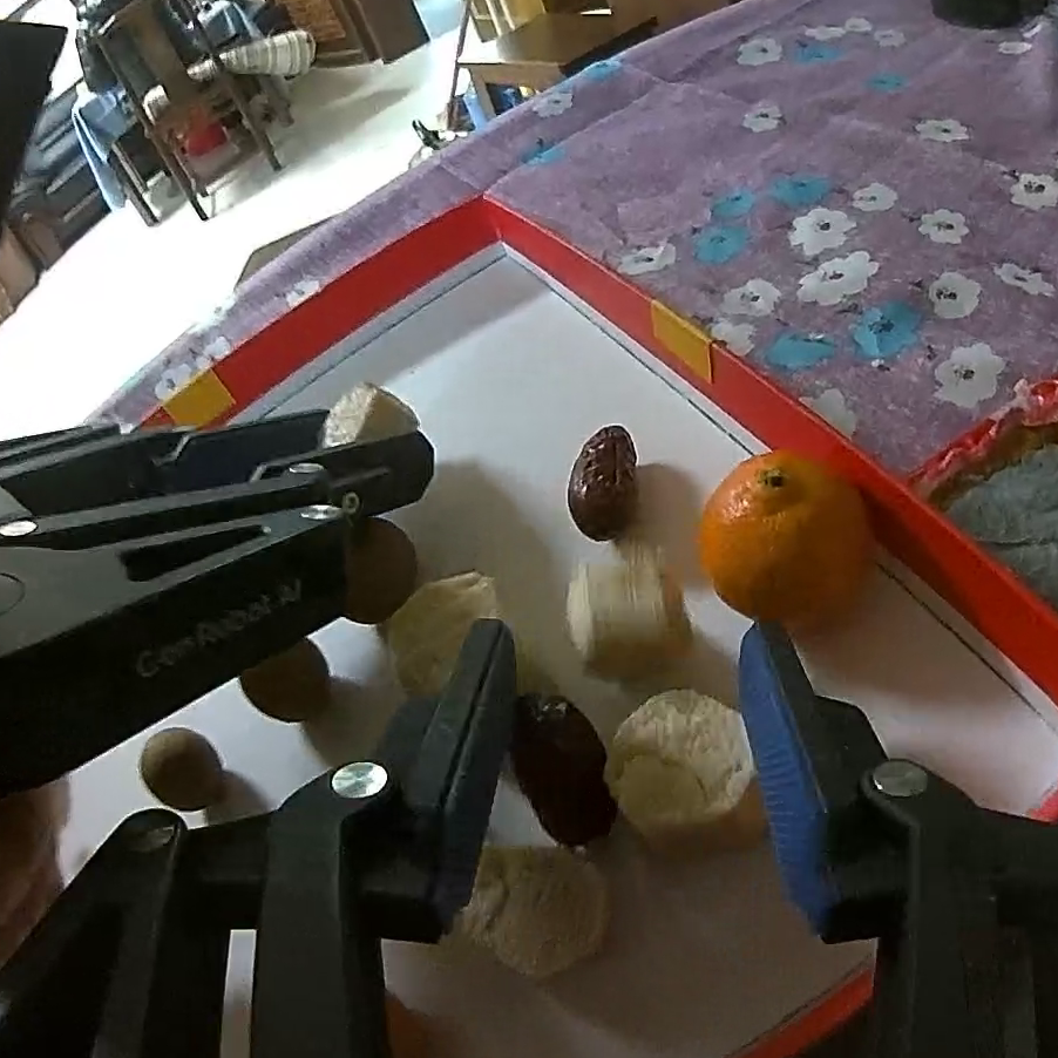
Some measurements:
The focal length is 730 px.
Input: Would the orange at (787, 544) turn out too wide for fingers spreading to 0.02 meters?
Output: Yes.
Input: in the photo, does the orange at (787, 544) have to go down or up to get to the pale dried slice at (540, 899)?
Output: Down.
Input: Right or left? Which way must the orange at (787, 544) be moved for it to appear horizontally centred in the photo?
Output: Left.
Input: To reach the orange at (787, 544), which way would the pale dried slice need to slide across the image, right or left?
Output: Right.
